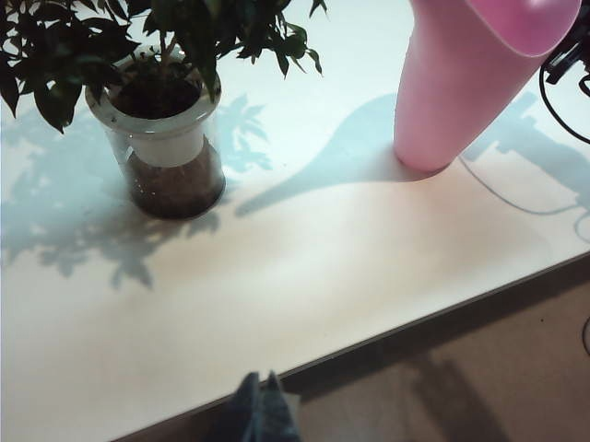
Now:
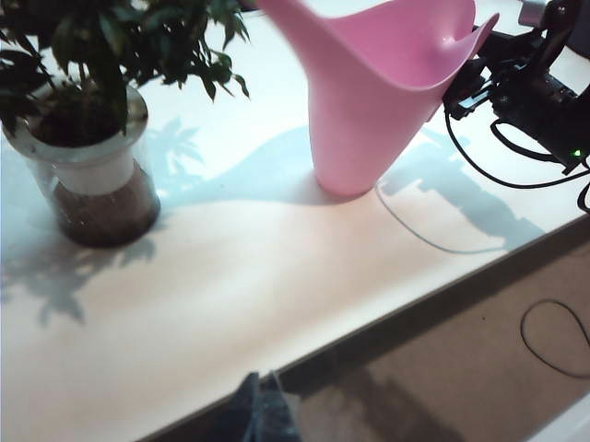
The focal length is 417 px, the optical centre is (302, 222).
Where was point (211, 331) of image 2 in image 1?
[270, 308]
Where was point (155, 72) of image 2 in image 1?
[237, 41]
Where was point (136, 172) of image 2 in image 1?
[205, 147]
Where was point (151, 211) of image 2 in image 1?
[216, 187]
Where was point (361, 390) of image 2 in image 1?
[407, 381]
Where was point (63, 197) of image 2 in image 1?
[137, 167]
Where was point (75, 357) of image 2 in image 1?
[142, 321]
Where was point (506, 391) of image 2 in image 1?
[561, 397]
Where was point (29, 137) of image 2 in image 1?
[110, 107]
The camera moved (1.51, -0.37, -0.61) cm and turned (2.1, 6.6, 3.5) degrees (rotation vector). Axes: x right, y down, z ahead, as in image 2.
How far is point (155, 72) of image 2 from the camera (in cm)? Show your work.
In image 1: (237, 41)
Lens distortion: small
Without the rotation = (237, 41) rotated by (-2.1, -6.6, -3.5) degrees = (177, 60)
Disparity in x = 177 - 155 = 22 px
Pixels from centre = 177 - 302 = -125 px
Depth = (focal length * move right - pixels from centre * move ahead) / disparity = (417 * 1.51 - (-125) * (-0.61)) / 22 = (629.67 - 76.25) / 22 = 553.42 / 22 = 25.2 cm
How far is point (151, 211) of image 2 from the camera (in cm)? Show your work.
In image 1: (216, 187)
Lens distortion: small
Without the rotation = (216, 187) rotated by (-2.1, -6.6, -3.5) degrees = (163, 208)
Disparity in x = 163 - 151 = 12 px
Pixels from centre = 163 - 302 = -139 px
Depth = (focal length * move right - pixels from centre * move ahead) / disparity = (417 * 1.51 - (-139) * (-0.61)) / 12 = (629.67 - 84.79) / 12 = 544.88 / 12 = 45.4 cm
